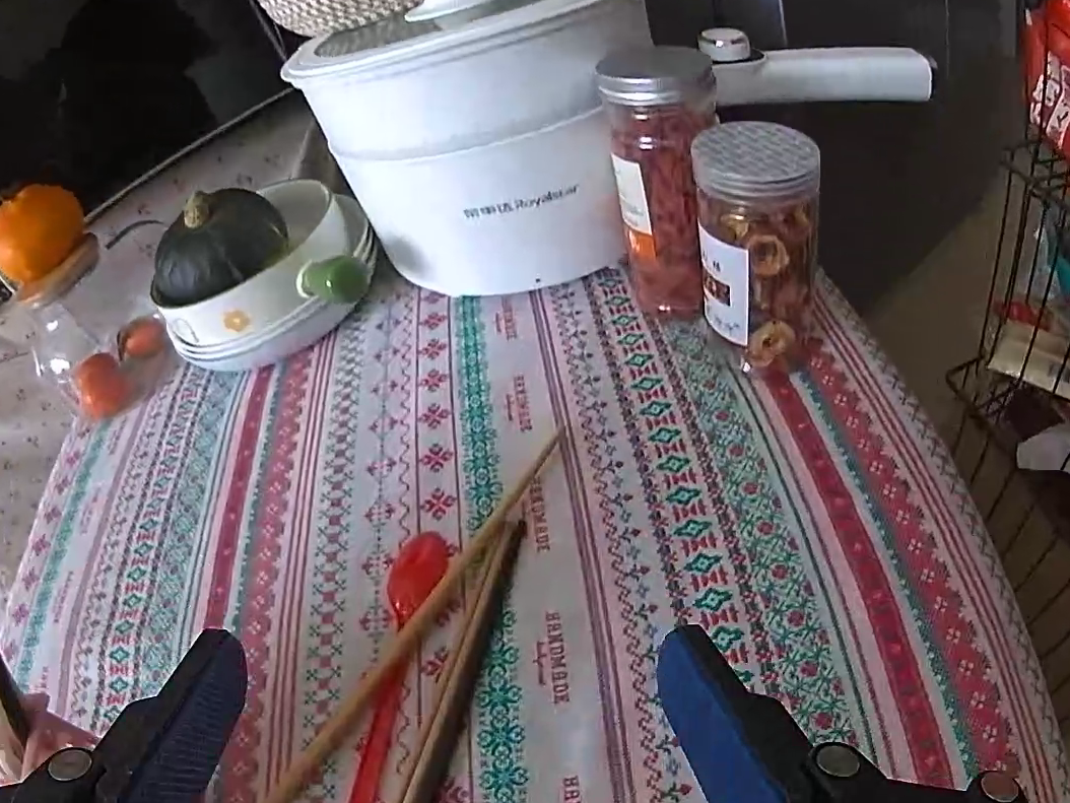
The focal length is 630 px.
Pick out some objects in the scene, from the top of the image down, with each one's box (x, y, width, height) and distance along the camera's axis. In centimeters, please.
- clear jar with lid: [596, 46, 119, 273]; 23.6 cm
- clear jar with lid: [691, 121, 129, 251]; 21.0 cm
- white bowl: [153, 179, 202, 167]; 37.6 cm
- dark green pumpkin: [152, 188, 136, 120]; 37.2 cm
- clear jar with lid: [17, 236, 161, 185]; 44.9 cm
- white bowl: [177, 247, 199, 126]; 39.9 cm

